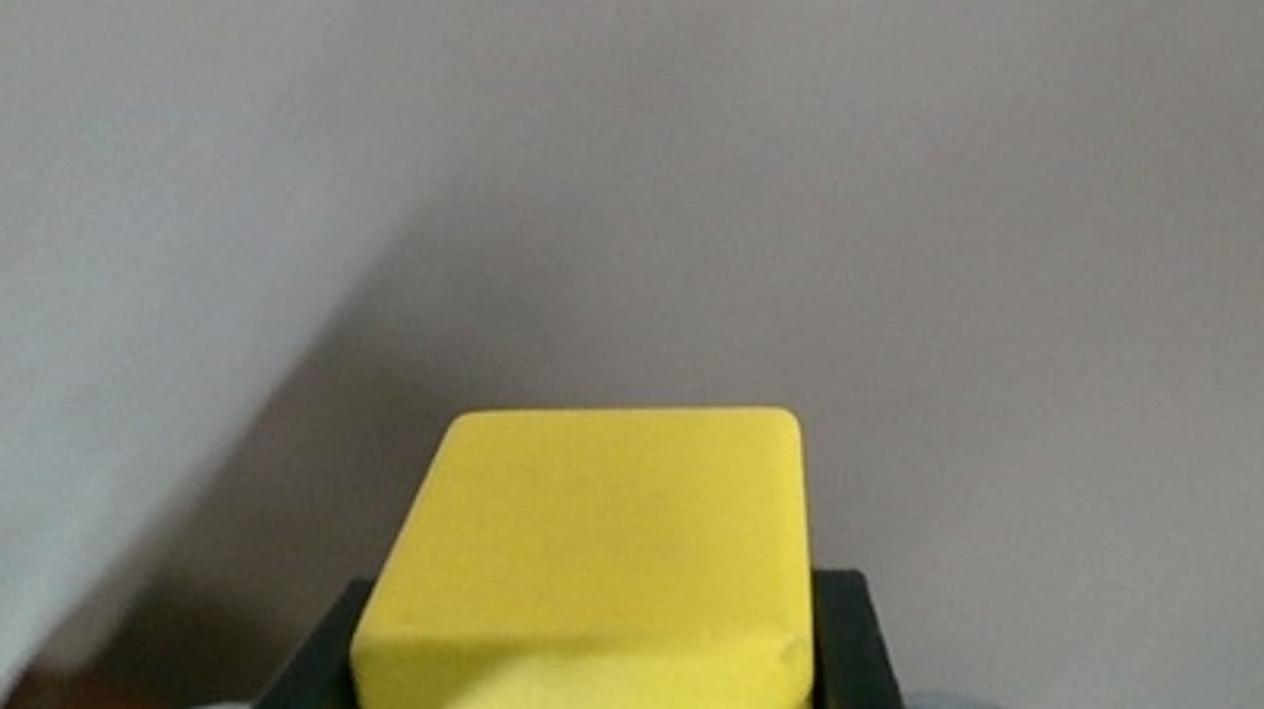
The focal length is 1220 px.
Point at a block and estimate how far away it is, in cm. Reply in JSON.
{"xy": [587, 628], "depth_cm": 12.5}
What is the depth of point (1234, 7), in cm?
44.5
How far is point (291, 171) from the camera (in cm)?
44.9
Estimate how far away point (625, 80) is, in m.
0.444
